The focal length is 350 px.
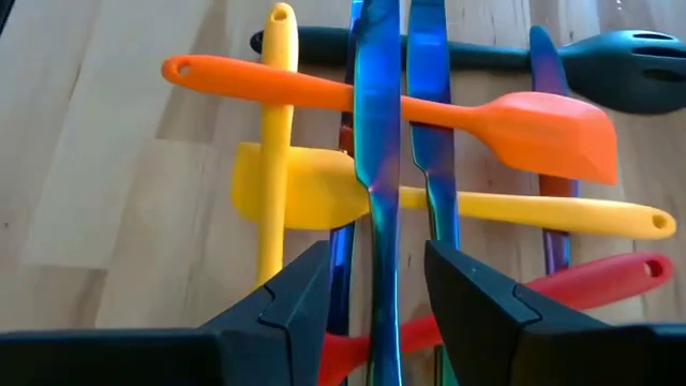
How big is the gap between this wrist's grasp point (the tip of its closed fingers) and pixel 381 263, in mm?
32

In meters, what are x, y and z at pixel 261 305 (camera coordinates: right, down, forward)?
(-0.016, 0.021, 0.064)

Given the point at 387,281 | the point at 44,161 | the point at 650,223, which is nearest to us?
the point at 387,281

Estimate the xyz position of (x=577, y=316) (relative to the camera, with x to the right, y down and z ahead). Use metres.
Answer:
(0.041, 0.022, 0.061)

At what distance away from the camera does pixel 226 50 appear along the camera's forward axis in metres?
0.203

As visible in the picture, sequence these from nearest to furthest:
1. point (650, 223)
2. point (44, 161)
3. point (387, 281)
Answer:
point (387, 281), point (650, 223), point (44, 161)

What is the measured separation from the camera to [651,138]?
19.8 centimetres

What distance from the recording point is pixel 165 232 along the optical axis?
17.4 cm

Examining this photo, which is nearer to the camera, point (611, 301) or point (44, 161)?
point (611, 301)

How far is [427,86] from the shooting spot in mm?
162

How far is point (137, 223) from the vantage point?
0.174m

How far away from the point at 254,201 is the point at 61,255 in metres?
0.105

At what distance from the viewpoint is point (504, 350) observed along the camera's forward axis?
0.063 m

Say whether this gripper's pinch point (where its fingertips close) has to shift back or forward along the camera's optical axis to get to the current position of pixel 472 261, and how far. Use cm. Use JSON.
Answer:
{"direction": "back", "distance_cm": 2.2}

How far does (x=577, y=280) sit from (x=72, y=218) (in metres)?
0.238

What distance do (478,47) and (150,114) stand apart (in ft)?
0.622

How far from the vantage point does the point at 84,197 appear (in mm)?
177

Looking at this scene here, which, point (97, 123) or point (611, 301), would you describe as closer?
point (611, 301)

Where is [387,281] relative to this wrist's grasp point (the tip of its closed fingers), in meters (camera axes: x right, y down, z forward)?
(0.005, 0.017, 0.029)

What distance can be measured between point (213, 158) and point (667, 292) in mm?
244

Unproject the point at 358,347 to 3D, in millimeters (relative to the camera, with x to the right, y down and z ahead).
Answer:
(4, 63, 140)

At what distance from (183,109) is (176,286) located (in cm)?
9.6

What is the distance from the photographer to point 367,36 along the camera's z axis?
15.9cm

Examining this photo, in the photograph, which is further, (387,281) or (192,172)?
(192,172)

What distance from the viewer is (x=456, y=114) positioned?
0.508 feet

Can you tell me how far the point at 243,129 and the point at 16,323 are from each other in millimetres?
140

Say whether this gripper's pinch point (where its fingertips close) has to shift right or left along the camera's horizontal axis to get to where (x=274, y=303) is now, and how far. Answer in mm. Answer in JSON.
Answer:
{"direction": "left", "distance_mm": 24}
